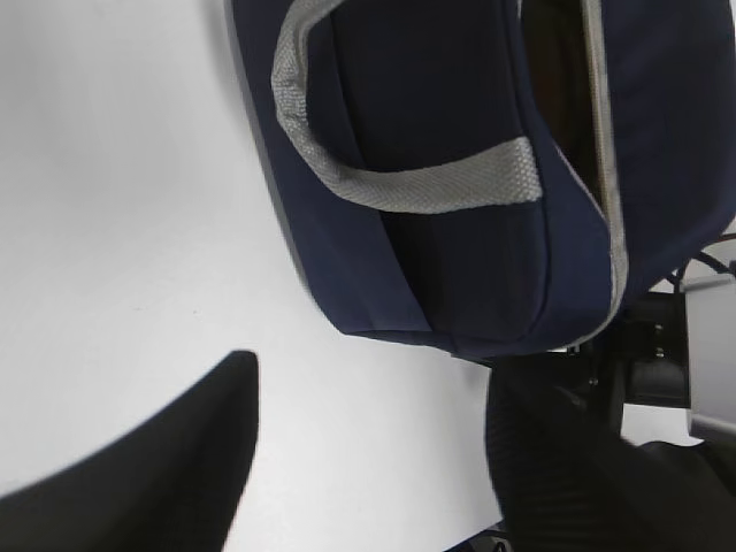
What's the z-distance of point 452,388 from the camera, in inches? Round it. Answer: The camera is 16in from point 452,388.
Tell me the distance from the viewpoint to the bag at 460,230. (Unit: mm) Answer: Maybe 199mm.
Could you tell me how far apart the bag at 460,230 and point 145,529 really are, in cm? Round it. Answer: My estimate is 15cm.
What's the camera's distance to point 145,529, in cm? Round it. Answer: 6cm from the camera.
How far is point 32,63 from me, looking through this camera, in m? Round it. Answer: Looks like 0.33m.
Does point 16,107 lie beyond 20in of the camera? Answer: no
